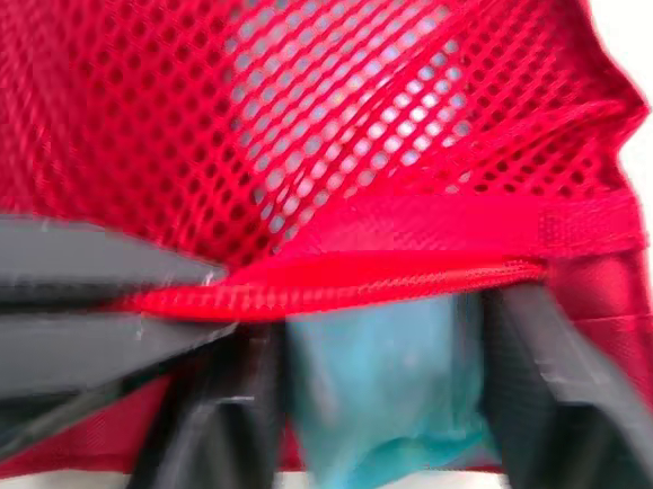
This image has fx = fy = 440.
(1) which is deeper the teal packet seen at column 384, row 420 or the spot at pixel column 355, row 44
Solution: spot at pixel column 355, row 44
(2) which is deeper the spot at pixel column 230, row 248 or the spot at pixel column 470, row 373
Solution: spot at pixel column 230, row 248
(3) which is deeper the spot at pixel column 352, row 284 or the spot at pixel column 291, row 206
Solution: spot at pixel column 291, row 206
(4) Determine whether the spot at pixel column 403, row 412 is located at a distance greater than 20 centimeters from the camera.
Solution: No.
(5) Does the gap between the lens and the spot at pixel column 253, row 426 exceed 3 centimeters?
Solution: Yes.
